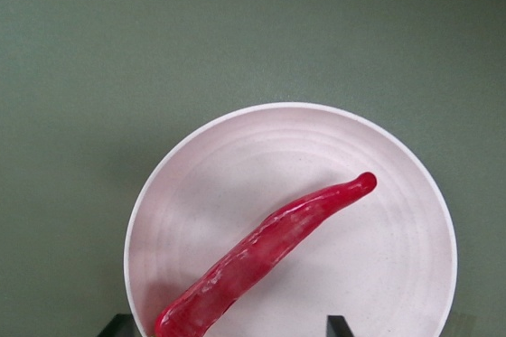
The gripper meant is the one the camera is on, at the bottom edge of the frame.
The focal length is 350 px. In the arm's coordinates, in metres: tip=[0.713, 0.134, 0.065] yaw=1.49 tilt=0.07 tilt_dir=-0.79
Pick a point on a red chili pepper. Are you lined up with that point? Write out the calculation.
Red chili pepper: pixel (259, 257)
Where the gripper would land: (239, 287)
Error right in the picture ≈ 0.013 m
Error up in the picture ≈ 0.019 m
Picture right, in the arm's axes = (cos(yaw), sin(yaw)) = (cos(1.49), sin(1.49)) = (0.081, 0.997)
Picture up, in the arm's axes = (-sin(yaw), cos(yaw)) = (-0.997, 0.081)
Move = error right · picture right + error up · picture up = 0.013 · (0.081, 0.997) + 0.019 · (-0.997, 0.081) = (-0.018, 0.014) m
New position = tip + move = (0.713, 0.134) + (-0.018, 0.014) = (0.695, 0.148) m
Distance to move = √((-0.018)² + 0.014²) = 0.023 m
Lined up (within 0.02 m)? 0.023 ≥ 0.02, so no
